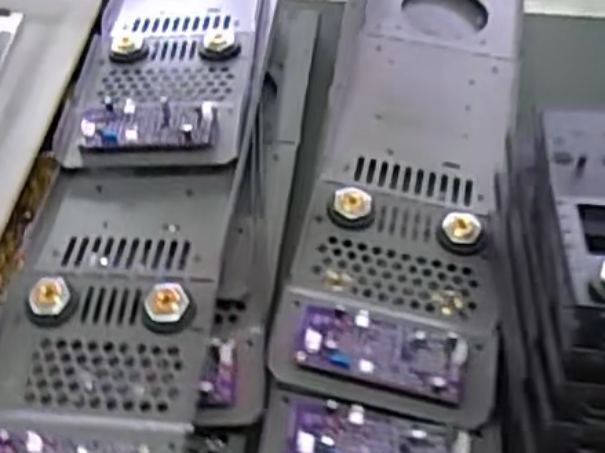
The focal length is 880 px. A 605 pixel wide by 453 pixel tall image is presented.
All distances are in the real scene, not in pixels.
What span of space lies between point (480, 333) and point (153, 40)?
410 mm

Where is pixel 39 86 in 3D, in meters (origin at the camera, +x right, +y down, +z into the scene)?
(-0.273, -0.145, 0.881)

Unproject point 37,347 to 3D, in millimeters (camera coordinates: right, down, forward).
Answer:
(-186, 85, 611)

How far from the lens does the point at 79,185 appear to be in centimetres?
70.6

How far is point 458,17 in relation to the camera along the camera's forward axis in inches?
35.22

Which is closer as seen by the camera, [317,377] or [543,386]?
[543,386]

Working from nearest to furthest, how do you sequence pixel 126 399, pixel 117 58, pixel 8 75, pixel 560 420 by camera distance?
1. pixel 560 420
2. pixel 126 399
3. pixel 117 58
4. pixel 8 75

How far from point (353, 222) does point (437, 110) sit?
0.519 ft

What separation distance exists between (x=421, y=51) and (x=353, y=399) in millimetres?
390

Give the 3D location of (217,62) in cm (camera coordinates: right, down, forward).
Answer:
(-7.9, -15.0, 78.9)

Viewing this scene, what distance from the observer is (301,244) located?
27.15 inches

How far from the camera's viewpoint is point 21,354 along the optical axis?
61.0 centimetres

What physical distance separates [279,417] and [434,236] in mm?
194

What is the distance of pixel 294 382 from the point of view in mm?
612

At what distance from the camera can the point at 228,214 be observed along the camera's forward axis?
0.694 metres

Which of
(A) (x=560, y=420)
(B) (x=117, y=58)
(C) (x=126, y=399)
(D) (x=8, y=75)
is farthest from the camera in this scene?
(D) (x=8, y=75)

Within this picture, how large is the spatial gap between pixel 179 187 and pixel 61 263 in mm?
111

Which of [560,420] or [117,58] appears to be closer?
[560,420]

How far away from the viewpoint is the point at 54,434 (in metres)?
0.560

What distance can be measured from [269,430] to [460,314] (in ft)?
0.551

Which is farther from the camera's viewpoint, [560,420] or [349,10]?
[349,10]

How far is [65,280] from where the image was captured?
2.094 feet

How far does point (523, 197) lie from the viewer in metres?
0.627
